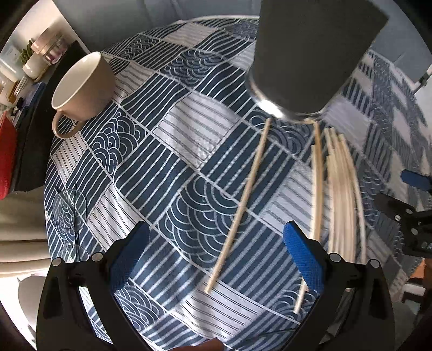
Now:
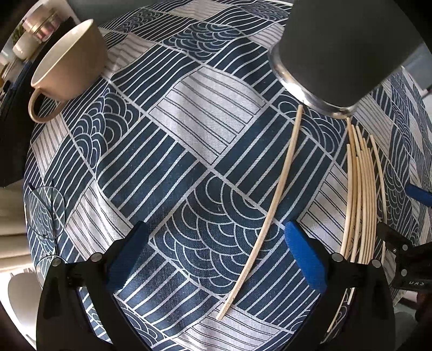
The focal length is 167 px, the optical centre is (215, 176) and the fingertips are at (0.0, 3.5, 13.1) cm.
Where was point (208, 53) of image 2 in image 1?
[196, 80]
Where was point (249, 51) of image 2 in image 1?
[229, 75]
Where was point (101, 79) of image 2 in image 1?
[112, 103]
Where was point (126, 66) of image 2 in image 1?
[131, 92]
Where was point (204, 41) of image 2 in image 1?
[192, 68]
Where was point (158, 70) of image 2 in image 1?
[157, 96]
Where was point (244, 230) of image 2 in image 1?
[223, 216]
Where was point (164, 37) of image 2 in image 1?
[160, 66]
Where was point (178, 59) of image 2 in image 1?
[172, 86]
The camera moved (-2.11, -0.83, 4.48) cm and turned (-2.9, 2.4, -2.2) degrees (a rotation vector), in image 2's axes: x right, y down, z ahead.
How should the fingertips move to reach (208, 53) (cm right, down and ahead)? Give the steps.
Same point in image 1: (196, 80)
Lens distortion: too large to triangulate
Depth ≈ 13.8 cm
Right of the camera ≈ -0.7 cm
Down from the camera ≈ -12.7 cm
From the fingertips = (right, down, depth) - fingertips = (-0.7, -12.7, 13.8) - (0.0, 3.5, 13.1) = (-0.7, -16.2, 0.7) cm
Between the fingers? no
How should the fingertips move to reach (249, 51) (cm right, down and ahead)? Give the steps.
Same point in image 1: (229, 75)
Lens distortion: too large to triangulate
Depth ≈ 13.8 cm
Right of the camera ≈ 3.7 cm
Down from the camera ≈ -13.3 cm
From the fingertips = (right, down, depth) - fingertips = (3.7, -13.3, 13.8) - (0.0, 3.5, 13.1) = (3.7, -16.8, 0.7) cm
Between the fingers? no
